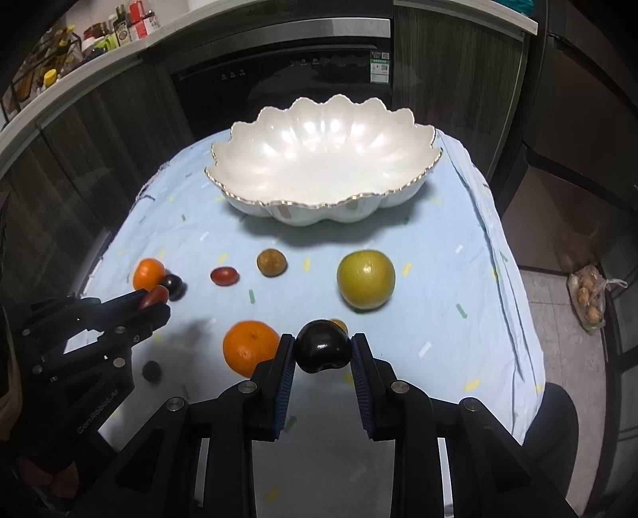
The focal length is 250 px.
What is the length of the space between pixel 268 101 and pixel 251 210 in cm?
48.3

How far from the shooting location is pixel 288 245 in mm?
253

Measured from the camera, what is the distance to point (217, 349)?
0.647 feet

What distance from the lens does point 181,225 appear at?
29.0cm

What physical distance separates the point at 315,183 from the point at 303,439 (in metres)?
0.277

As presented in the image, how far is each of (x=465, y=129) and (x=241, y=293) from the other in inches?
25.29

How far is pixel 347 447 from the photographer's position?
14.7 cm

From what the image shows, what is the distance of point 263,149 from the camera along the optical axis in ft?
1.088

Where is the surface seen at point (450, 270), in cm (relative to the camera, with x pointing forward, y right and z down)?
(21.6, 12.2, -0.3)

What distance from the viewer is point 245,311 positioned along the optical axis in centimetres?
21.6

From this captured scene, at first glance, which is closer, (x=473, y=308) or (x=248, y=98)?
(x=473, y=308)

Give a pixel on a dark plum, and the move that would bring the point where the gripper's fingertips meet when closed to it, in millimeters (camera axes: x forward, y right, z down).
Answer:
(322, 346), offset (-19, -1, -3)

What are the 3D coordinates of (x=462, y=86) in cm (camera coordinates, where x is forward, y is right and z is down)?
(38.0, 32.6, -43.7)

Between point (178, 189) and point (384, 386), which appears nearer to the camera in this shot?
point (384, 386)

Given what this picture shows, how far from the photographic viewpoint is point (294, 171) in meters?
0.316

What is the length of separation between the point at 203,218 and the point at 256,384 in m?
0.278

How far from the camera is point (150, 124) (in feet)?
1.531

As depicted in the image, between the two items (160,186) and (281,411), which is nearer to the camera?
(281,411)
